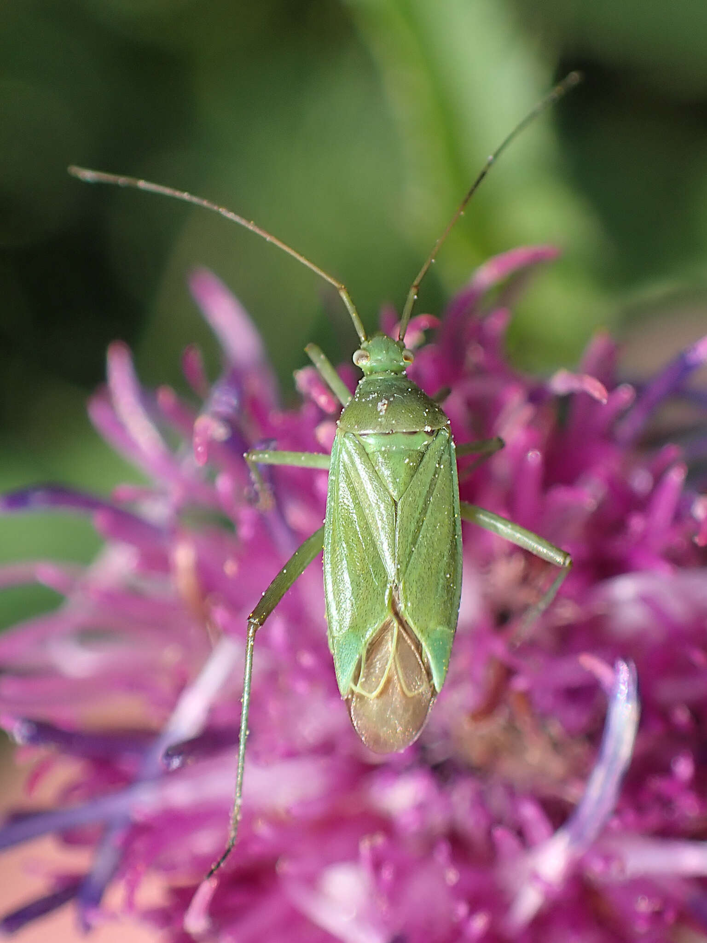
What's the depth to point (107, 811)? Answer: Around 1.3 in
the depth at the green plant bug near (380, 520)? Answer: Around 1.2 in
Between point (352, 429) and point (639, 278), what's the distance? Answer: Around 0.4 in
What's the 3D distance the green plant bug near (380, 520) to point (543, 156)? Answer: Around 0.5 in
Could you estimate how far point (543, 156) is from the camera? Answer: Around 1.5 in
